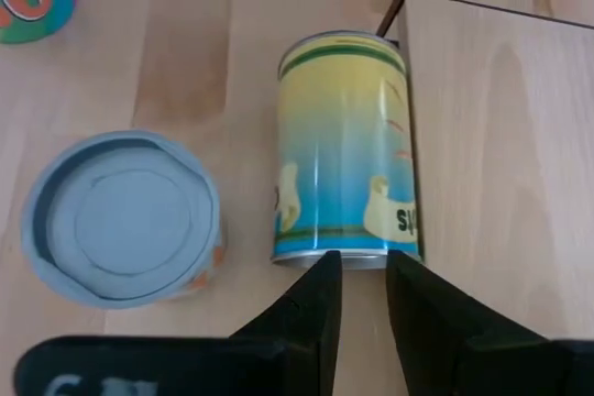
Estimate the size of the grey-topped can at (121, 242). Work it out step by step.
Physical size ≈ 6.5 cm
Endpoints: (111, 132), (128, 306)
Apparent size = √((128 − 111)² + (306 − 132)²) = 175 px
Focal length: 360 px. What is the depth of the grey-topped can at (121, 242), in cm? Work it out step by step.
Depth = focal length × physical size / apparent size = 360 × 6.5 / 175 = 13.4 cm
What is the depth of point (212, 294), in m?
0.180
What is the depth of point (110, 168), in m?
0.135
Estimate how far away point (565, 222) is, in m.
0.182
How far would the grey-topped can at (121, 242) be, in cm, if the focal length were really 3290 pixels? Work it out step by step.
Depth = focal length × physical size / apparent size = 3290 × 6.5 / 175 = 122.2 cm
